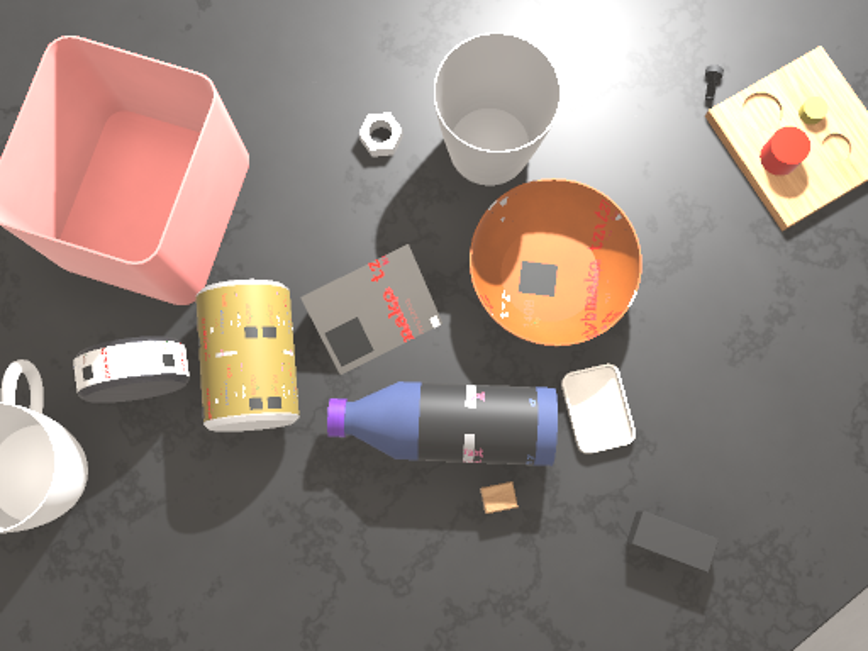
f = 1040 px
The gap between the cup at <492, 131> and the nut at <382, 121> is 0.038 meters.
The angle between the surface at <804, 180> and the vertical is 90 deg.
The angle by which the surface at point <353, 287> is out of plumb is 49 deg.
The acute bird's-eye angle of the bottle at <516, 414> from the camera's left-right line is 2 deg.
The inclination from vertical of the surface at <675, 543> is 90 deg.
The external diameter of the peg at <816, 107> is 0.020 meters.
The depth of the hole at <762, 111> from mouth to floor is 0.005 meters.
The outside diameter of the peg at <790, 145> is 0.033 meters.
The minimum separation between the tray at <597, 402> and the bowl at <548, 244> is 0.029 meters.
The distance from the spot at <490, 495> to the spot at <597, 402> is 0.119 meters.
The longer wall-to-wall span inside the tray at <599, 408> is 0.064 meters.
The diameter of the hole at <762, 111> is 0.035 meters.
